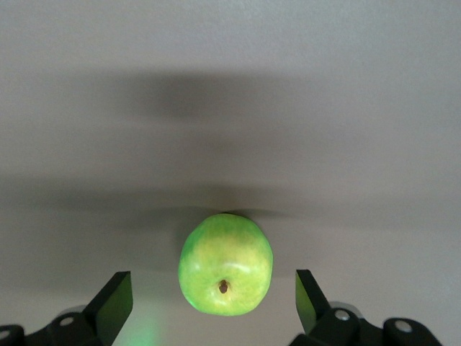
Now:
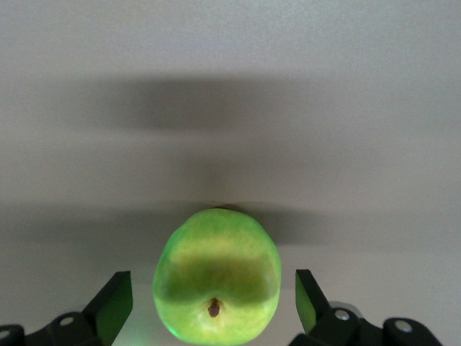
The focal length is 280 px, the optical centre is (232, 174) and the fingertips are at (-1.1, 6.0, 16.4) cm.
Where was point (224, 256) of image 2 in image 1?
[232, 250]
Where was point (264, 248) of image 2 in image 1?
[261, 244]
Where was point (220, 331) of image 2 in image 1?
[227, 303]
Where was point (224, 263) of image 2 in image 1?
[232, 254]
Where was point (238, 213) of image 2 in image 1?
[241, 218]
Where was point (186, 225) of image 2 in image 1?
[203, 226]
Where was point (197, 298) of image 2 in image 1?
[211, 279]
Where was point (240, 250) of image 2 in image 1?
[243, 245]
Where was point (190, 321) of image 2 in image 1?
[206, 295]
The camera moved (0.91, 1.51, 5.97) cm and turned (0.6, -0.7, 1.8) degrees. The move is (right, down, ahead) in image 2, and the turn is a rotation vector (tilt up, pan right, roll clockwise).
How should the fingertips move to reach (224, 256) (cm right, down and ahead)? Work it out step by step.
Same point in image 1: (232, 250)
Lens distortion: small
Without the rotation = (232, 250) rotated by (-0.6, 0.7, -1.8) degrees = (238, 253)
Parallax in x = 238 − 224 = 14 px
Pixels from centre = 238 − 232 = 6 px
Depth = (focal length × move right − pixels from centre × move ahead) ÷ parallax = (280 × 0.91 − 6 × 5.97) ÷ 14 = (254.8 − 35.82) ÷ 14 = 218.98 ÷ 14 = 15.6 cm
Right of the camera = (x − centre x) × depth ÷ focal length = (224 − 232) × 15.6 ÷ 280 = -0.4 cm
Down from the camera = (y − centre y) × depth ÷ focal length = (256 − 174) × 15.6 ÷ 280 = 4.6 cm
From the fingertips = (right, down, depth) − fingertips = (-0.4, 4.6, 15.6) − (-1.1, 6.0, 16.4) = (0.7, -1.4, -0.8) cm
Between the fingers? maybe
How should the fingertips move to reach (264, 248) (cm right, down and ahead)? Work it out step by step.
Same point in image 1: (261, 244)
Lens distortion: small
Without the rotation = (261, 244) rotated by (-0.6, 0.7, -1.8) degrees = (267, 246)
Parallax in x = 267 − 264 = 3 px, too small to triangulate
Depth by eye ≈ 16.9 cm
Right of the camera = (x − centre x) × depth ÷ focal length = (264 − 232) × 16.9 ÷ 280 = 1.9 cm
Down from the camera = (y − centre y) × depth ÷ focal length = (248 − 174) × 16.9 ÷ 280 = 4.5 cm
From the fingertips = (right, down, depth) − fingertips = (1.9, 4.5, 16.9) − (-1.1, 6.0, 16.4) = (3.0, -1.5, 0.5) cm
Between the fingers? maybe
